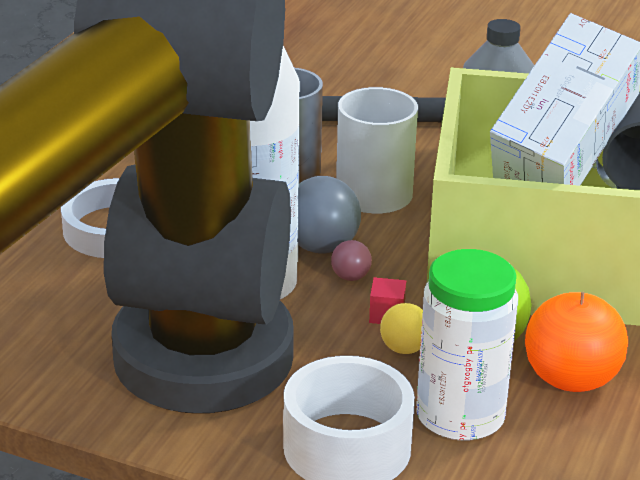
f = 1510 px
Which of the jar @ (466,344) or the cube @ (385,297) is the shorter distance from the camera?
jar
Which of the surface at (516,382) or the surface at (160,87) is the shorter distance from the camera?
surface at (160,87)
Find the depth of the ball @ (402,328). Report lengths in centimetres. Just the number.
116.8
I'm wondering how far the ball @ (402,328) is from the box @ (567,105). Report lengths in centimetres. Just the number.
21.8
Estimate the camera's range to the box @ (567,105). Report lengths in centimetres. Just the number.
118.5
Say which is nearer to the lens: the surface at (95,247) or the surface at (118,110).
surface at (118,110)
